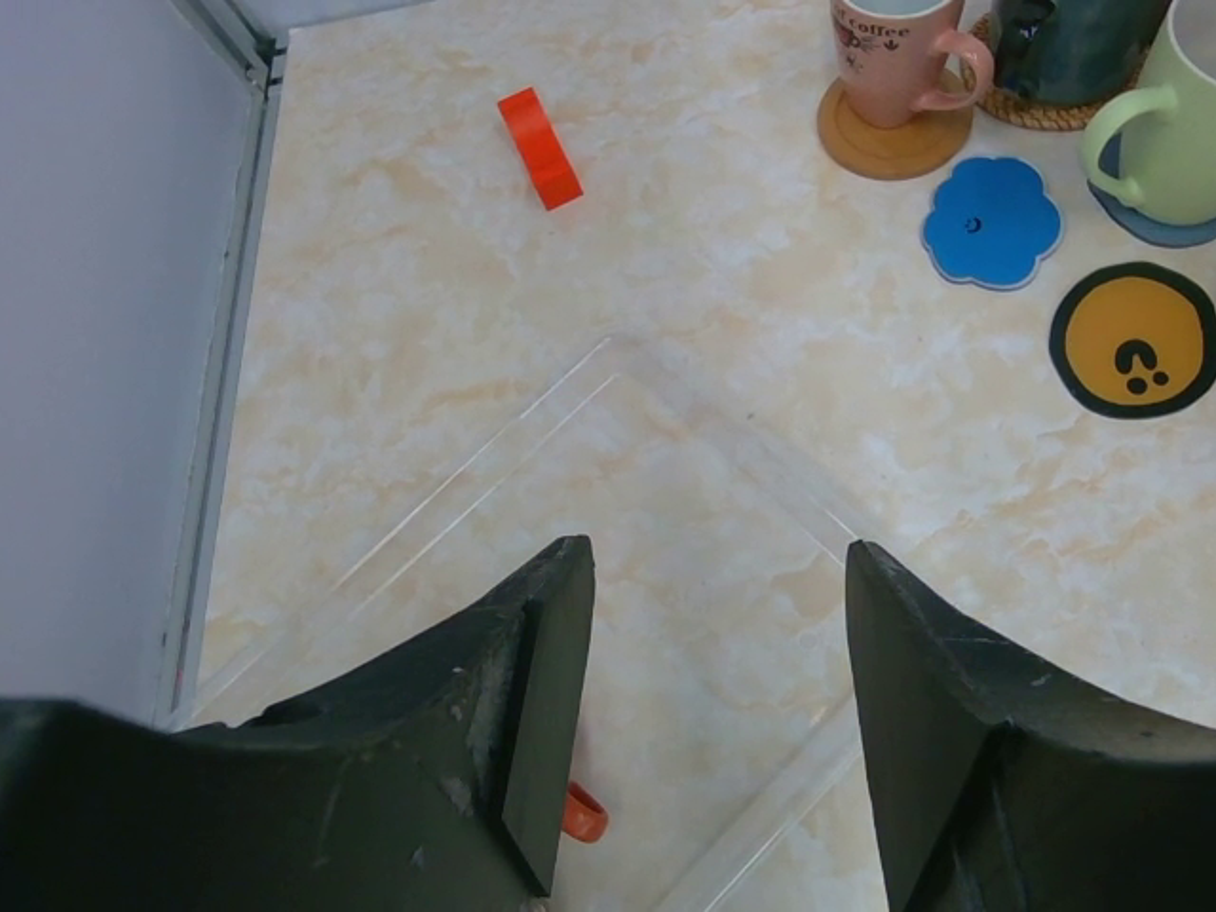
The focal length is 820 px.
1. Would a finger opening of 3 cm be too small for the blue coaster at (x=992, y=227)?
Options: No | Yes
Yes
2. Right or left: which way would the blue coaster at (x=992, y=227) need to move to be horizontally centred in the frame?
Options: left | right
left
